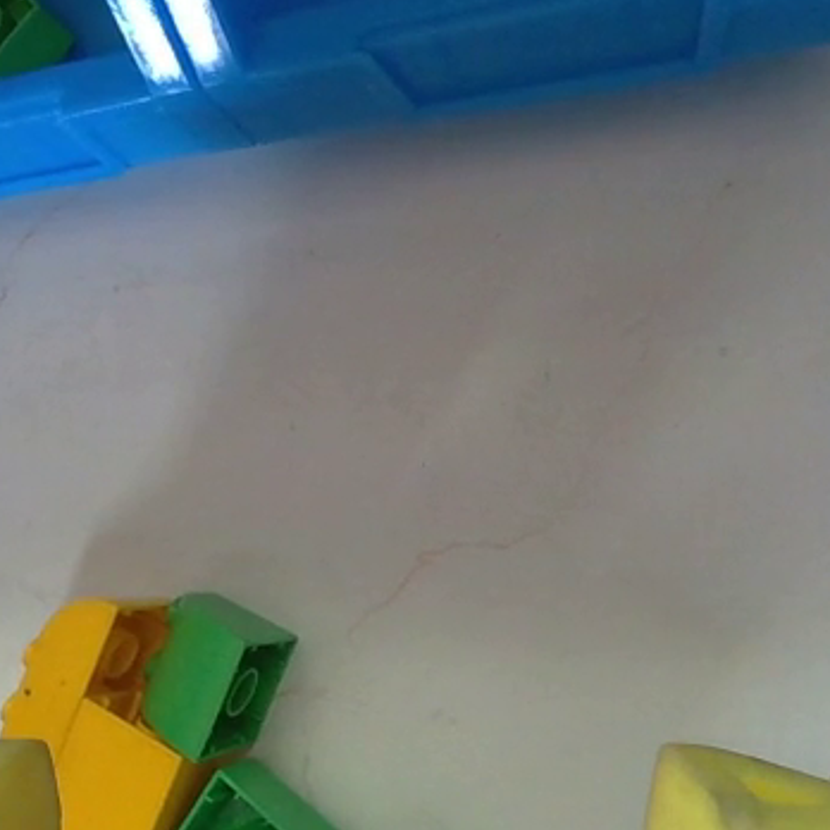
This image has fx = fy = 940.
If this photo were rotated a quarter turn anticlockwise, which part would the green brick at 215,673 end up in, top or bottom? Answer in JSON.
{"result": "bottom"}
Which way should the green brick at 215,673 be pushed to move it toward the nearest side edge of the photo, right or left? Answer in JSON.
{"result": "left"}
